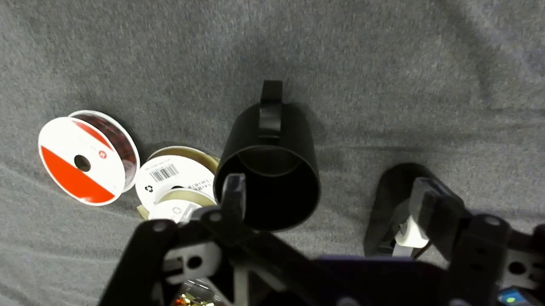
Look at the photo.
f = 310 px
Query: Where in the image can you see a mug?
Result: [276, 183]
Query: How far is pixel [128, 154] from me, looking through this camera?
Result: 12.9 inches.
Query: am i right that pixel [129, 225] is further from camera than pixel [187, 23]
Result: Yep.
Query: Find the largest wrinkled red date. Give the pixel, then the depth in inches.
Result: The camera can't see the largest wrinkled red date from here.
